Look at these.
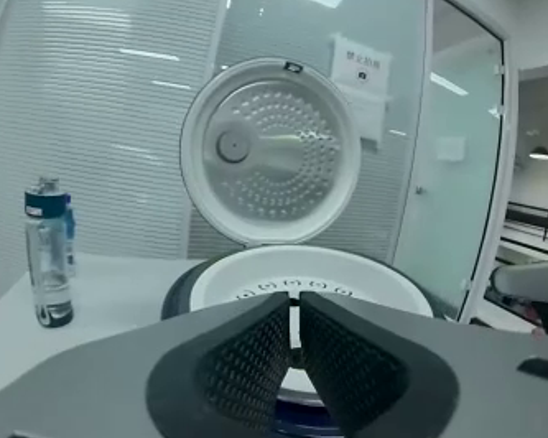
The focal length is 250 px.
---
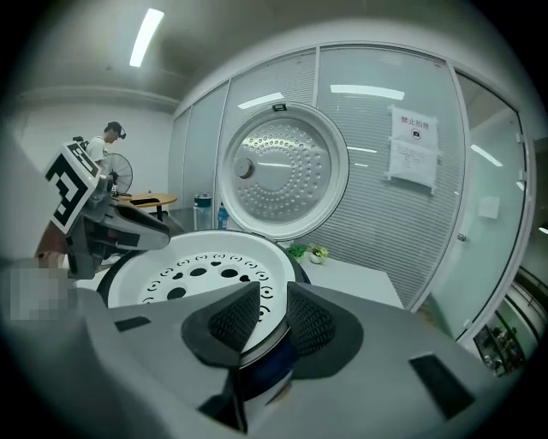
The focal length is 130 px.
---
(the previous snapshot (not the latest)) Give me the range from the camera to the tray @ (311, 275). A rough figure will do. Approx. 328 mm
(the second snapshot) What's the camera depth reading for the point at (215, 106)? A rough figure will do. Approx. 1293 mm
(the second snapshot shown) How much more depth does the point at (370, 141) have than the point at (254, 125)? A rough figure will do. Approx. 370 mm
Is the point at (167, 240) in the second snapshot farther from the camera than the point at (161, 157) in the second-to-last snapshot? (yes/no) No
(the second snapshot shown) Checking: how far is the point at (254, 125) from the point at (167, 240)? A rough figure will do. Approx. 269 mm
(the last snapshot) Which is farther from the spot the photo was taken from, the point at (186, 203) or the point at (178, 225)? The point at (178, 225)
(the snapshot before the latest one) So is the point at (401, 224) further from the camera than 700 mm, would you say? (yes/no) Yes
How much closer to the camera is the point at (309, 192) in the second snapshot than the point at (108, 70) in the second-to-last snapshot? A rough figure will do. 563 mm
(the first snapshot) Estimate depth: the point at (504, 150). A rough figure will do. Approx. 1362 mm
